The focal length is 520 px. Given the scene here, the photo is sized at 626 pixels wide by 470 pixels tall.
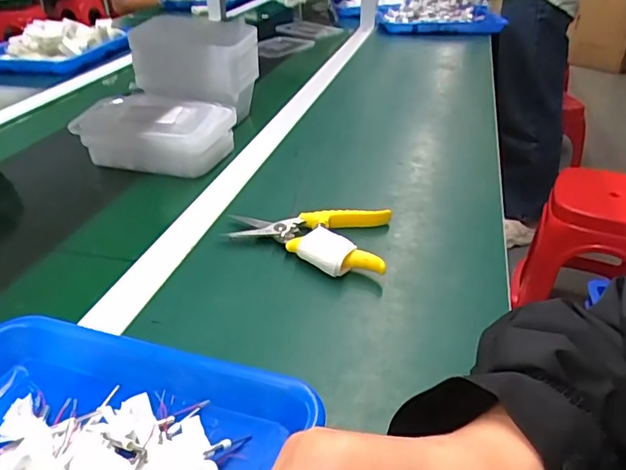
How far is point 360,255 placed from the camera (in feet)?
1.510

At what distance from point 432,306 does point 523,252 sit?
149.7 cm

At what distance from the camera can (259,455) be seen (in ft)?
1.034

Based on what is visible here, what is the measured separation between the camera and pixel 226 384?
0.340 meters

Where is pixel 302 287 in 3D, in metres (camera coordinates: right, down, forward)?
(-0.010, 0.047, 0.462)

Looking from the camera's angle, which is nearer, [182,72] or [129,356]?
[129,356]

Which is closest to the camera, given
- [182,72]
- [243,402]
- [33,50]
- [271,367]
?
[243,402]

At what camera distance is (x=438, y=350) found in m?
0.395

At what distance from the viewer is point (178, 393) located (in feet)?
1.147

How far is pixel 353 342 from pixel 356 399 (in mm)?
57

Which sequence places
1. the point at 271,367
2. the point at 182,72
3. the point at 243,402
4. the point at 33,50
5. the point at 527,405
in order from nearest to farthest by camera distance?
the point at 527,405
the point at 243,402
the point at 271,367
the point at 182,72
the point at 33,50

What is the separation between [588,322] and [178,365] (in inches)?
10.58

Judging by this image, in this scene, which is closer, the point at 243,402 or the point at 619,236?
the point at 243,402

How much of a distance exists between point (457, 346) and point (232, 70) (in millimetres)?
512

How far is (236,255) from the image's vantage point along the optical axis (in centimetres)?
49.2

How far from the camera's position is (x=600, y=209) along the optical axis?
1.208m

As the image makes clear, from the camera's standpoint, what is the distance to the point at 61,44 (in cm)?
104.5

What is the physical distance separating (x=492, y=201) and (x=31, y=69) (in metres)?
0.921

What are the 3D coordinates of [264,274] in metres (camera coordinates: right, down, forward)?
(-0.045, 0.036, 0.471)

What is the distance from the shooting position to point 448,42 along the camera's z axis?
1253 mm

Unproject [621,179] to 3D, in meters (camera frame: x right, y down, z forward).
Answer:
(0.774, -0.139, 1.295)

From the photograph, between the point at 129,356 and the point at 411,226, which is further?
the point at 411,226

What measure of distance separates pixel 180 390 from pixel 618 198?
1.219 metres
